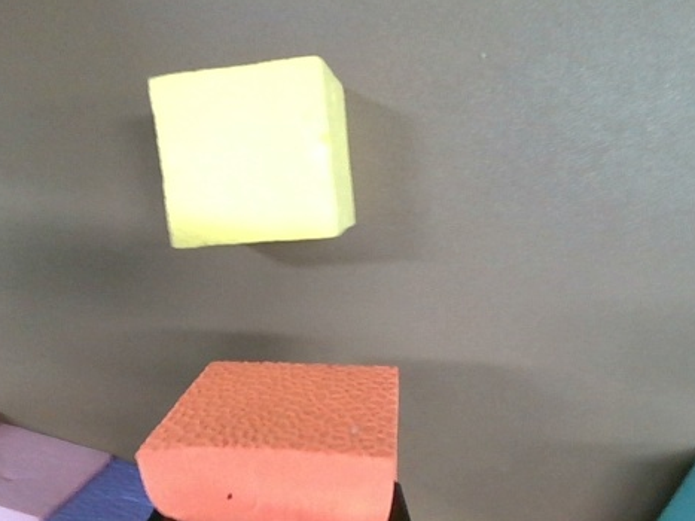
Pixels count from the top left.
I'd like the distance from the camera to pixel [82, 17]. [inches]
It's roughly 10.0 inches from the lens.
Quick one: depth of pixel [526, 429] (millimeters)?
Roughly 258 millimeters.
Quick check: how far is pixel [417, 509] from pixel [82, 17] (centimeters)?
Looks like 27.2 centimeters.
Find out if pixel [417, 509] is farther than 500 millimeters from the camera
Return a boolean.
False
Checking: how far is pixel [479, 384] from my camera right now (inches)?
10.1 inches or so.
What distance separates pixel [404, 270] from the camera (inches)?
Pixel [404, 270] sits about 10.0 inches away.
